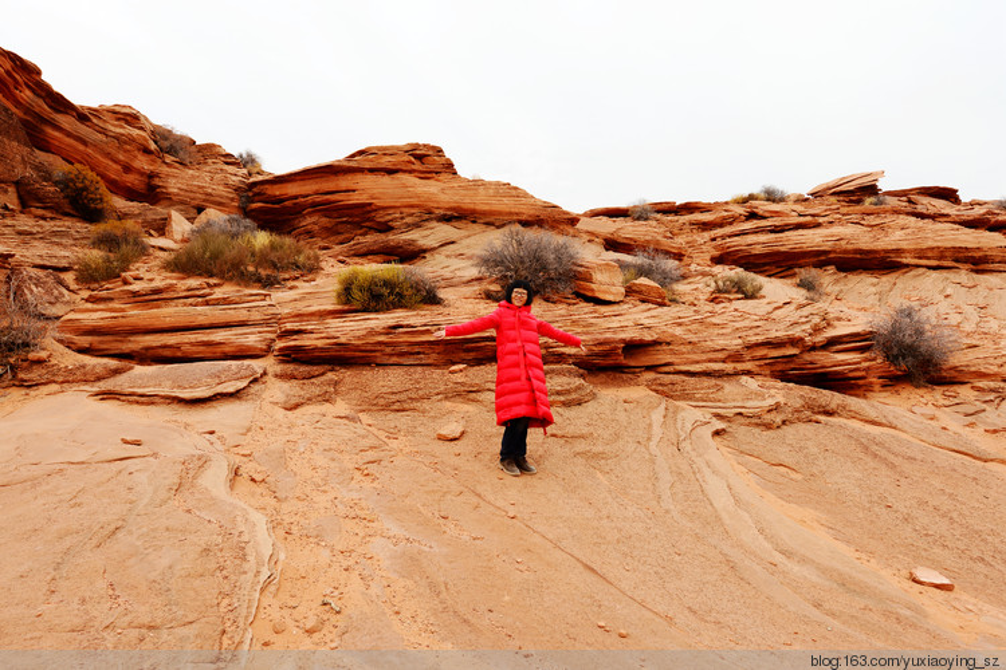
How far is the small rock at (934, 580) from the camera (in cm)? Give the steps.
Edge pixels: (909, 574), (954, 585)
Actual size ≈ 37.9 cm
Apparent size = sqrt((954 - 909)^2 + (585 - 574)^2) = 46 px
Focal length ≈ 430 px
Depth = focal length * actual size / apparent size = 430 * 37.9 / 46 = 354.3 cm
